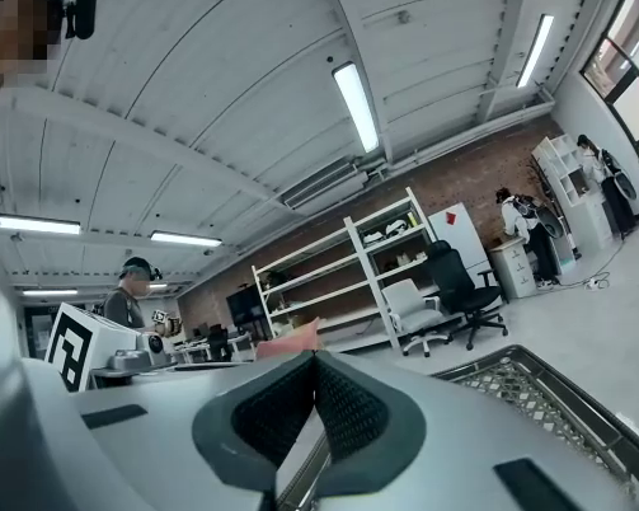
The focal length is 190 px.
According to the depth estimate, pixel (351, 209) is three hundred fifty-three centimetres from the camera.
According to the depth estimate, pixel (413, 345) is two hundred nine centimetres from the camera.
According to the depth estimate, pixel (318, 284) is three hundred sixty-five centimetres from the camera.
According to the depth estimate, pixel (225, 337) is three hundred fifty-four centimetres from the camera.
